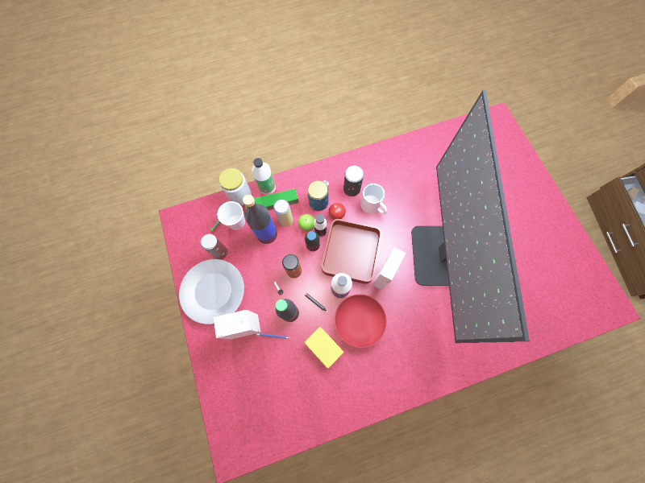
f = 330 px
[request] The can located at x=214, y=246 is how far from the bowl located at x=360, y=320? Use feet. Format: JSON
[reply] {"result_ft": 2}
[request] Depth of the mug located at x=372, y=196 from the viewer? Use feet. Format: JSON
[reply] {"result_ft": 4}
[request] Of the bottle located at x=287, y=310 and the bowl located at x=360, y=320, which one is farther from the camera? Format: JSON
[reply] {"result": "bowl"}
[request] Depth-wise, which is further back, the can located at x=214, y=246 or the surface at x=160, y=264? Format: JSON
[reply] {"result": "surface at x=160, y=264"}
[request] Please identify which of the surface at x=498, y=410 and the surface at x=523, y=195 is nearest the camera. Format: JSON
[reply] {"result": "surface at x=523, y=195"}
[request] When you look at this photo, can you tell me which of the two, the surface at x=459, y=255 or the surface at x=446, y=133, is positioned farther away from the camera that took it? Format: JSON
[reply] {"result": "surface at x=446, y=133"}
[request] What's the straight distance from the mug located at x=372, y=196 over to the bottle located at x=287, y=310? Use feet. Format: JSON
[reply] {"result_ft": 2}
